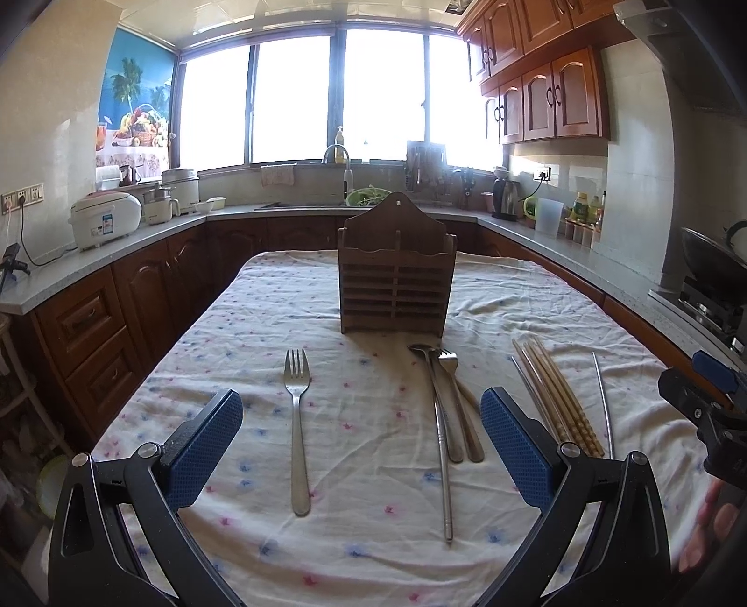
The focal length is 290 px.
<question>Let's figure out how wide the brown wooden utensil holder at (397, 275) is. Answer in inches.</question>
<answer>Approximately 5.7 in.</answer>
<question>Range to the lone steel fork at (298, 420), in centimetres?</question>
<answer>Approximately 24.1 cm.</answer>
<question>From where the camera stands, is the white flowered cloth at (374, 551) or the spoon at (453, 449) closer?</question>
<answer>The white flowered cloth.</answer>
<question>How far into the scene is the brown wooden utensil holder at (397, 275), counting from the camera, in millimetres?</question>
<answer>Approximately 353 mm.</answer>
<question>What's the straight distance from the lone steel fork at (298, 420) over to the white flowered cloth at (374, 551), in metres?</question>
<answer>Approximately 0.136 m.</answer>
